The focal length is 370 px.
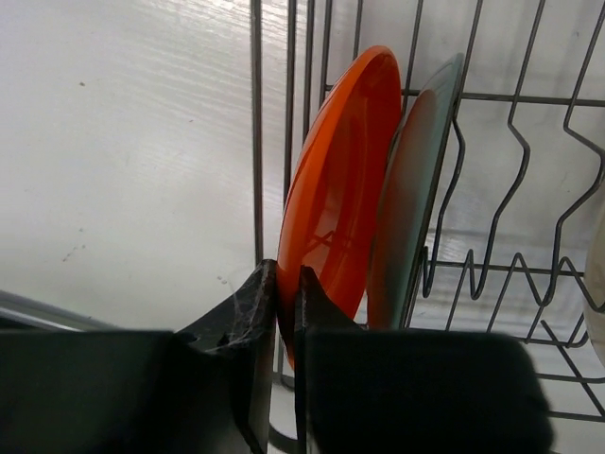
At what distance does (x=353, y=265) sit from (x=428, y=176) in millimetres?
96

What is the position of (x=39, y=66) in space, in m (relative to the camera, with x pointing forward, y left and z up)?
(0.240, 0.172, 0.107)

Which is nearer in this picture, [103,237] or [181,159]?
[181,159]

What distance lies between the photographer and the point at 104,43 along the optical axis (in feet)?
0.76

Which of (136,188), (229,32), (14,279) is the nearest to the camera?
(229,32)

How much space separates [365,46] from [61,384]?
9.03 inches

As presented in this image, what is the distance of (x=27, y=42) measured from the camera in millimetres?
234

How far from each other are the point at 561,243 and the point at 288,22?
23.3cm

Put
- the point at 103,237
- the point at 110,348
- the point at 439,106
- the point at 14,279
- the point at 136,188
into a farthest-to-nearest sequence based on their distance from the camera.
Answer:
1. the point at 14,279
2. the point at 103,237
3. the point at 136,188
4. the point at 439,106
5. the point at 110,348

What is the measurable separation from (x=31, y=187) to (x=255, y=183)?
17.4 centimetres

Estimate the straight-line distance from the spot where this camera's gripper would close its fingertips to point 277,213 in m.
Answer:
0.13

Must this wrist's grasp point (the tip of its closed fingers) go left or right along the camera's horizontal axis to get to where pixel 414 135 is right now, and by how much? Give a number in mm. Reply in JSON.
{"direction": "right", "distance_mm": 50}

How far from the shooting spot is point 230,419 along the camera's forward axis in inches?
2.44

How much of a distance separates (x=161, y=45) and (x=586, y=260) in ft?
1.00

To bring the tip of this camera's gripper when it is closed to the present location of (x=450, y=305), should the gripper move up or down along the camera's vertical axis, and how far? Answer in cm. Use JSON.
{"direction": "down", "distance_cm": 4.1}

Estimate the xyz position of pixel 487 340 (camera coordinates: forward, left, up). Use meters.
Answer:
(0.034, -0.017, -0.010)

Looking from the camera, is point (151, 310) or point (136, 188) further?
point (151, 310)

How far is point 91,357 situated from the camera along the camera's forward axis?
0.107 feet

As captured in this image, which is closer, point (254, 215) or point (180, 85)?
point (180, 85)

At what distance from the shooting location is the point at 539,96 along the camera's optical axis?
0.22 m

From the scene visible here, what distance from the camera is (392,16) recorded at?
8.23 inches

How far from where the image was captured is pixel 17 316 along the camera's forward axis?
335 mm

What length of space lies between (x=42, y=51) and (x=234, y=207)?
0.16 meters

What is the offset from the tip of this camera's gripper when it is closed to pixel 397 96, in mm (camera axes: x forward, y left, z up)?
(40, -55, 86)

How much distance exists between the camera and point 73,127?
0.839 ft

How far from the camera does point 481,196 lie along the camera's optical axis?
9.73 inches

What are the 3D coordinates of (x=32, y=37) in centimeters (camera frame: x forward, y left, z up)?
(23.2, 17.0, 12.2)
